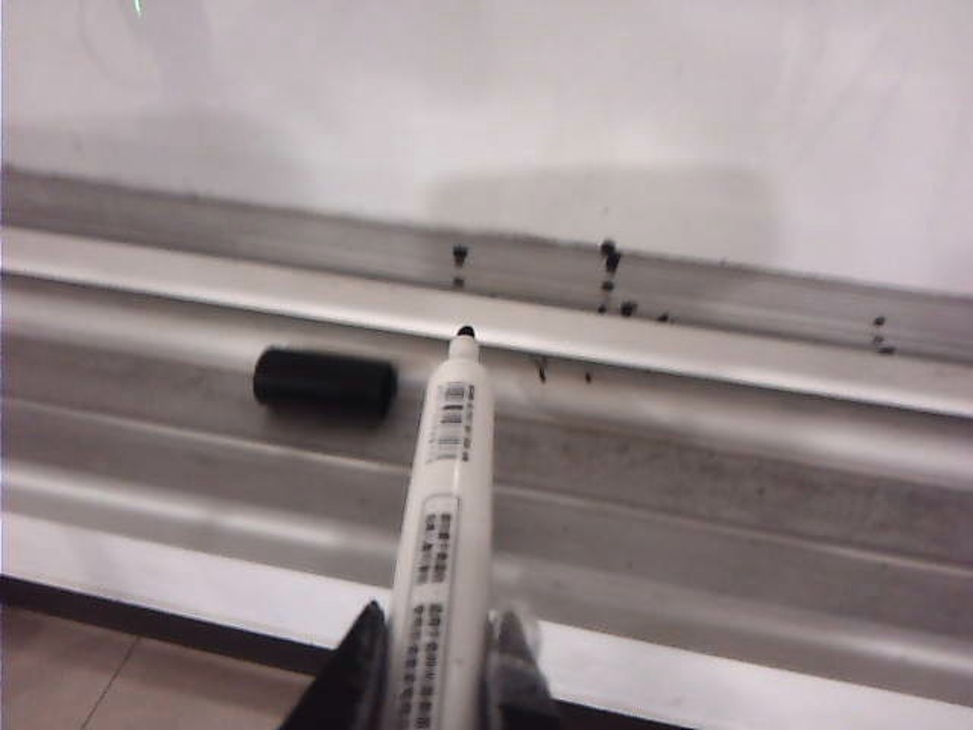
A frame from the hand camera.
> What is the real-world size of the loose black cap at its longest in m?
About 0.035 m.
> Find which of the marker and the loose black cap lies farther from the camera.
The loose black cap.
> will need to grip the loose black cap, how wide is it
Report lengths in m.
About 0.014 m.
> Please report the distance between the lens and the whiteboard tray. Report lengths in m.
About 0.152 m.
